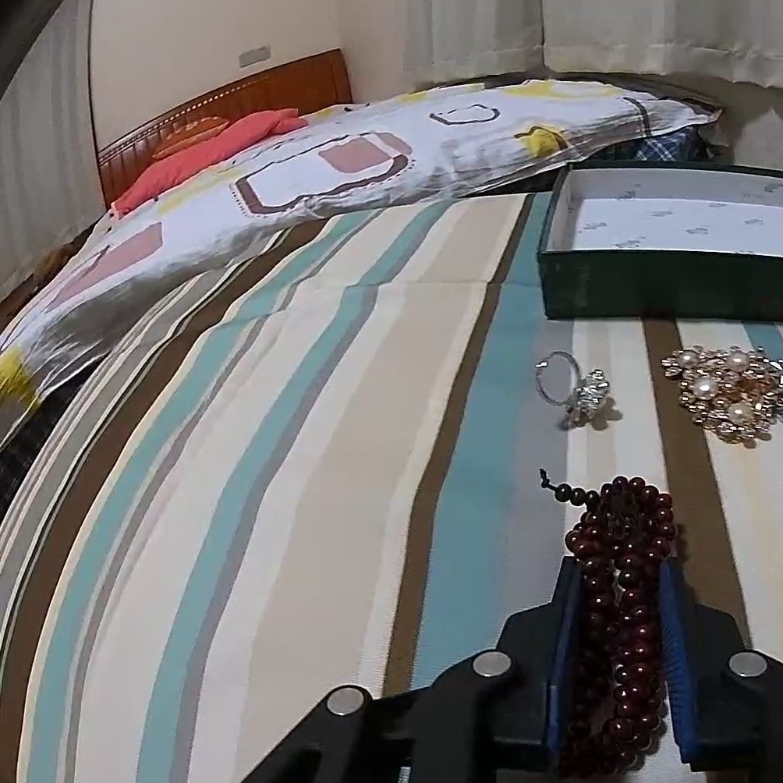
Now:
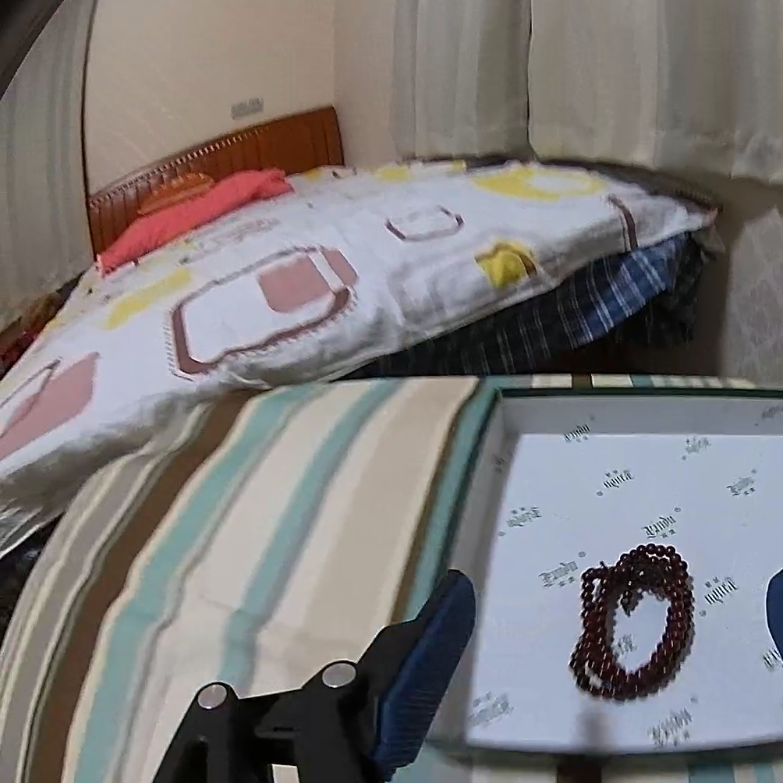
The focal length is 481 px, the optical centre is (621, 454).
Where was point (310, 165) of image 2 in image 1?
[321, 105]
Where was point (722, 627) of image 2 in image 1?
hidden
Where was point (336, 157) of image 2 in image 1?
[345, 96]
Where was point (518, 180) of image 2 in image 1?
[540, 88]
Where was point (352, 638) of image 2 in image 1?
[465, 278]
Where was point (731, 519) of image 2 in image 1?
[748, 232]
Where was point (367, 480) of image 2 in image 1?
[463, 222]
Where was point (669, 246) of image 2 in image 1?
[680, 135]
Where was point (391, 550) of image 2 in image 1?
[492, 244]
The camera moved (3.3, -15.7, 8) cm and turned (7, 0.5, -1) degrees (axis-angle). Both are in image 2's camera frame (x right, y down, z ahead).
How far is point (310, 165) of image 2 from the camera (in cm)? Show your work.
In image 1: (321, 105)
Lens distortion: too large to triangulate
Depth ≈ 168.3 cm
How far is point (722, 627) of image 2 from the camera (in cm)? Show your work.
In image 1: hidden, so can't triangulate
Depth ≈ 20.3 cm
